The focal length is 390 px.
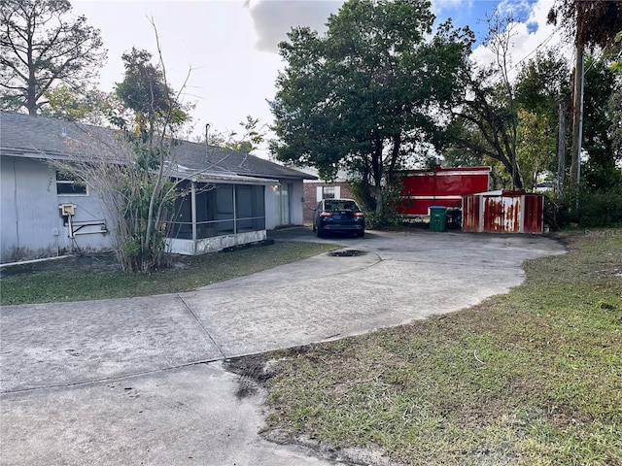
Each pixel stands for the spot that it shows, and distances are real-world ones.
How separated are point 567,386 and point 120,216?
8.11 meters

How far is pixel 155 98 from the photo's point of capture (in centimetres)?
954

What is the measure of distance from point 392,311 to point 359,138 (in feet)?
39.7

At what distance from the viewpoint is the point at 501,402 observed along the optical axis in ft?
9.71

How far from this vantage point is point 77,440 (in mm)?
2637

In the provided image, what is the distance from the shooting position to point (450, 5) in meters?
15.1

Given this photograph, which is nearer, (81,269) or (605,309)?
(605,309)

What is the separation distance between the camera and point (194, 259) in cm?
1007

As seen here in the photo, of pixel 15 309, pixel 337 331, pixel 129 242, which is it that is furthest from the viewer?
pixel 129 242

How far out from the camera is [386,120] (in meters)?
16.0

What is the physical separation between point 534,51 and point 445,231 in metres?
10.3

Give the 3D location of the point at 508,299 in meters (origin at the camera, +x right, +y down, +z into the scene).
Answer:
(2.93, 0.98, 5.77)

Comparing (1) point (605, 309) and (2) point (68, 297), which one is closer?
(1) point (605, 309)

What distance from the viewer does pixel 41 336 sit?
4.63 meters

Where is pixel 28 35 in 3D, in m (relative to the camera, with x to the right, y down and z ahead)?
(-14.40, -10.09, 19.91)

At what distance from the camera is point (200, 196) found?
1133 cm

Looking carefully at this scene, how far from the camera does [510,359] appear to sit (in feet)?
12.1

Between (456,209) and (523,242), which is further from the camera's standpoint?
(456,209)

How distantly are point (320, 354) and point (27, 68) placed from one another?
79.8ft

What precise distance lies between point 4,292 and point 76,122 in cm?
615

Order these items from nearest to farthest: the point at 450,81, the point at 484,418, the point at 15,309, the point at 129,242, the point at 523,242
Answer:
the point at 484,418 → the point at 15,309 → the point at 129,242 → the point at 523,242 → the point at 450,81

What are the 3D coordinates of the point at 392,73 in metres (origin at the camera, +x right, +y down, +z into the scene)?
(3.32, -6.54, 15.98)

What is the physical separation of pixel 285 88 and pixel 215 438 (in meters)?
17.1
